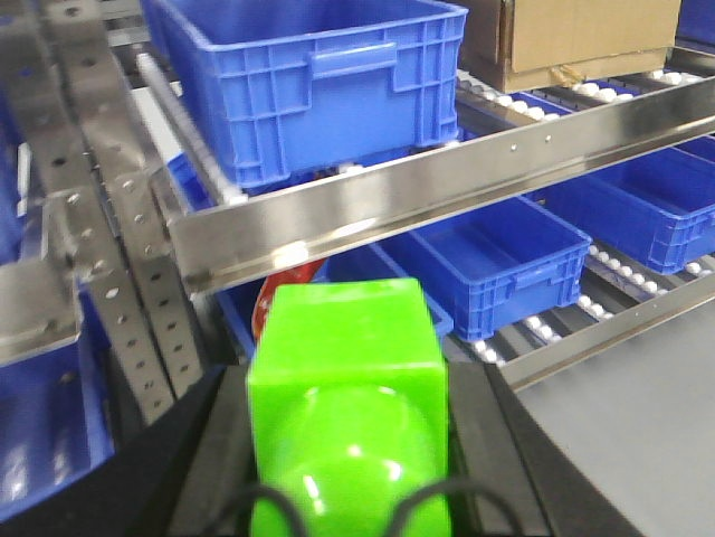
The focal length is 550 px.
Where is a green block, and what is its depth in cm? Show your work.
Position in the image: (341, 336)
Endpoints: (251, 415), (447, 404)
Apparent span = √((447 - 251)² + (415 - 404)²) = 196 px
Real span ≈ 3.3 cm
Distance from the camera = focal length × real span / apparent span = 550 × 3.3 / 196 = 9.3 cm
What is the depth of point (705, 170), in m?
1.346
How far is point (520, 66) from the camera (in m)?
0.891
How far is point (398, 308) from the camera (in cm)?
11.0
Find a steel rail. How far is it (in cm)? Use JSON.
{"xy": [447, 178], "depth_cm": 69.3}
